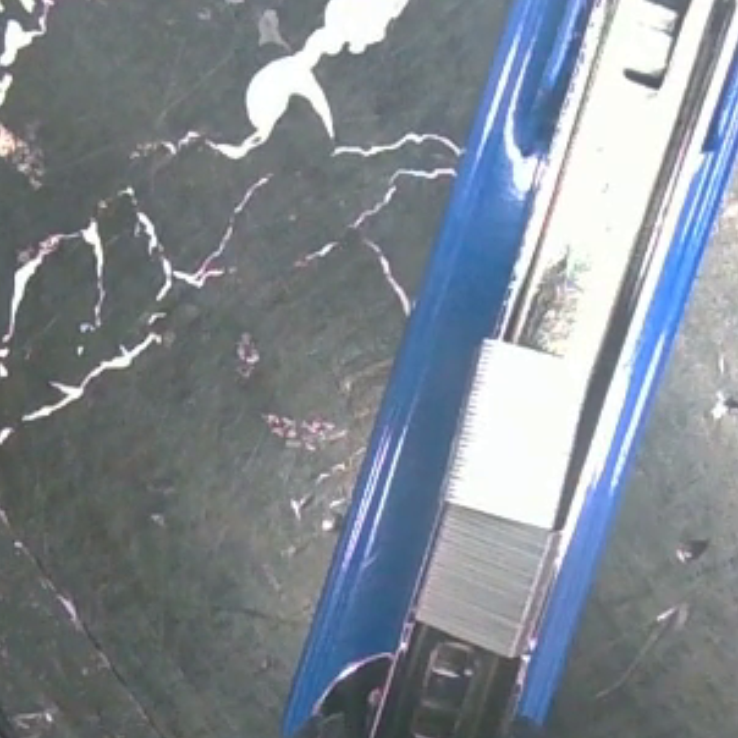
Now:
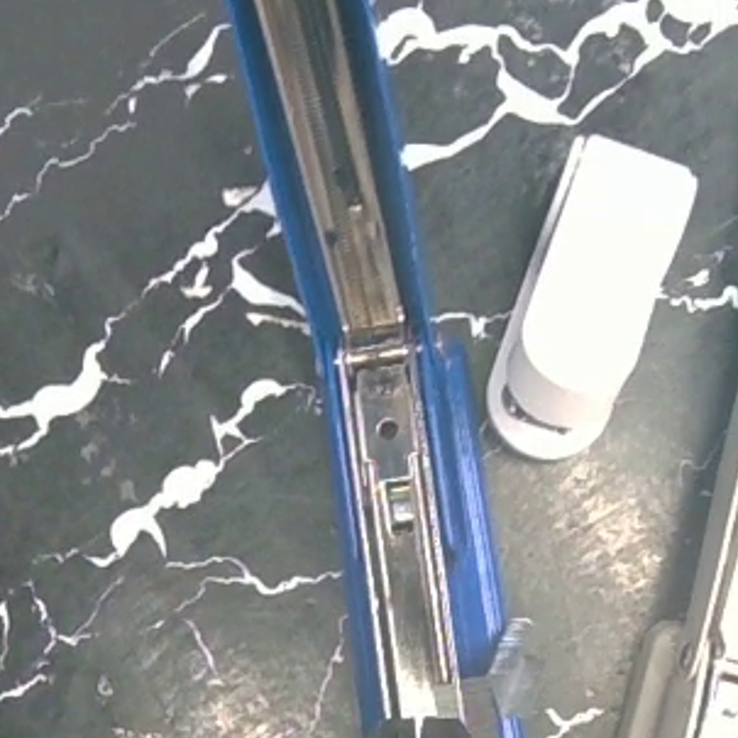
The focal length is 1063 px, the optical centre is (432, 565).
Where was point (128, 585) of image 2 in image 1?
[275, 187]
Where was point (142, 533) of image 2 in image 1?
[296, 100]
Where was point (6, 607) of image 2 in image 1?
[97, 230]
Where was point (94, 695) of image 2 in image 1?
[232, 363]
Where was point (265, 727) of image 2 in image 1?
hidden
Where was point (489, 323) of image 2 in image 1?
out of view
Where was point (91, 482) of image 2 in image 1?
[212, 17]
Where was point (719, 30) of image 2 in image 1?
out of view
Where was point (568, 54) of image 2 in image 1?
out of view
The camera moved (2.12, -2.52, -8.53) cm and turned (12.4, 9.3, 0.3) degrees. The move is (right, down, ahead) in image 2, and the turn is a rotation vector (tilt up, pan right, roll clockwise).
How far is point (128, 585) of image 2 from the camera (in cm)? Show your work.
Same point in image 1: (275, 187)
Lens distortion: small
Corrected for the turn = (275, 187) rotated by (-12.4, -9.3, -0.3) degrees = (104, 424)
Parallax in y = 424 - 585 = -161 px
Pixels from centre = 424 - 565 = -141 px
Depth = (focal length * move down - pixels from centre * move ahead) / parallax = (1063 * (-2.52) - (-141) * (-8.53)) / (-161) = (-2678.76 - 1202.73) / (-161) = -3881.49 / (-161) = 24.1 cm
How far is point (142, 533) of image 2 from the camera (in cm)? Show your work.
Same point in image 1: (296, 100)
Lens distortion: small
Corrected for the turn = (296, 100) rotated by (-12.4, -9.3, -0.3) degrees = (128, 345)
Parallax in y = 345 - 533 = -188 px
Pixels from centre = 345 - 565 = -220 px
Depth = (focal length * move down - pixels from centre * move ahead) / parallax = (1063 * (-2.52) - (-220) * (-8.53)) / (-188) = (-2678.76 - 1876.6) / (-188) = -4555.36 / (-188) = 24.2 cm
